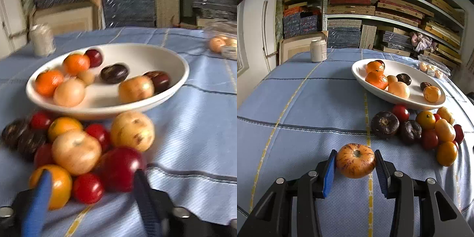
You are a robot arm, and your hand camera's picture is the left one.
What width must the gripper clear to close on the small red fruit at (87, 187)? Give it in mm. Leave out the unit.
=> 27
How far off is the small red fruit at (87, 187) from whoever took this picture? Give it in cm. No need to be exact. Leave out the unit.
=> 16
